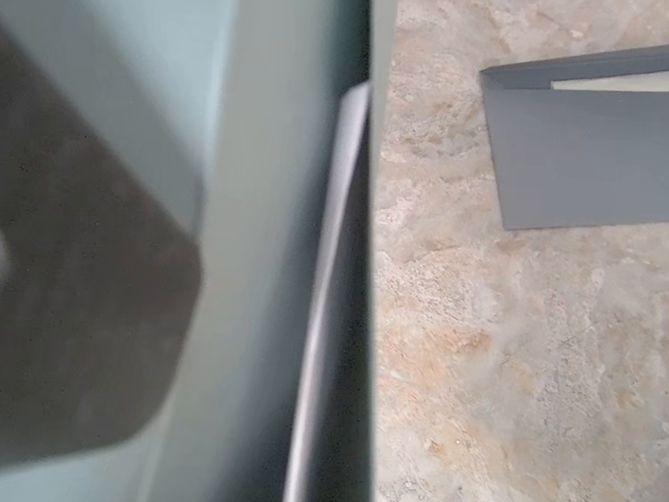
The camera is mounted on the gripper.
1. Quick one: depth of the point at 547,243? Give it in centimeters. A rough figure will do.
34 cm
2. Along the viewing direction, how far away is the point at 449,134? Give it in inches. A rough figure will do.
14 in
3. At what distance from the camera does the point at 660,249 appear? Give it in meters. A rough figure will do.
0.34 m
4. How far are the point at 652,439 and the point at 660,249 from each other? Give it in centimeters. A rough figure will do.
10 cm
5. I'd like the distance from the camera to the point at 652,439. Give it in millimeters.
304 mm
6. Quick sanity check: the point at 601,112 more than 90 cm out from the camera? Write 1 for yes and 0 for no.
0
